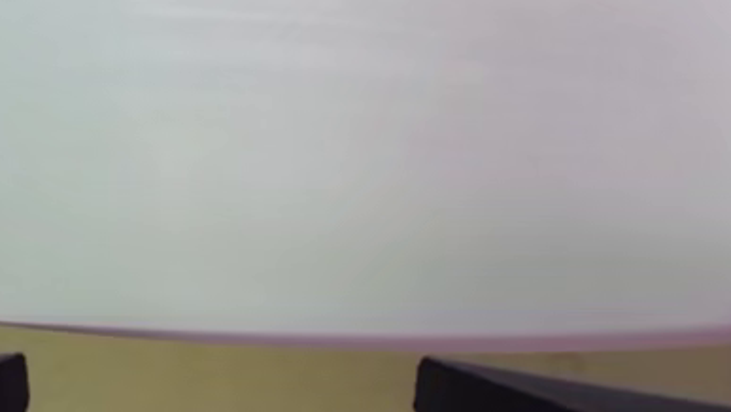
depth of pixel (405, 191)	43 cm.
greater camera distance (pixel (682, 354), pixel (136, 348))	Pixel (682, 354).
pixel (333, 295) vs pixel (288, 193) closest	Pixel (288, 193).
